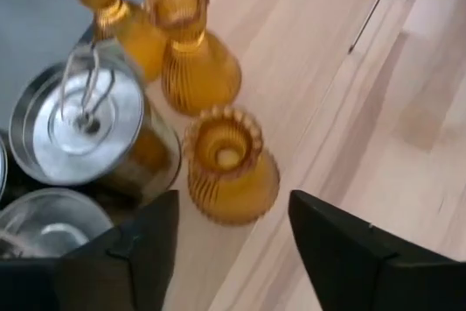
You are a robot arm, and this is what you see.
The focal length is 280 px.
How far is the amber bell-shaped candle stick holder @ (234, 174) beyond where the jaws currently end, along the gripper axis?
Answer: The remaining forward travel before the fingers are even with the amber bell-shaped candle stick holder @ (234, 174) is 37 millimeters.
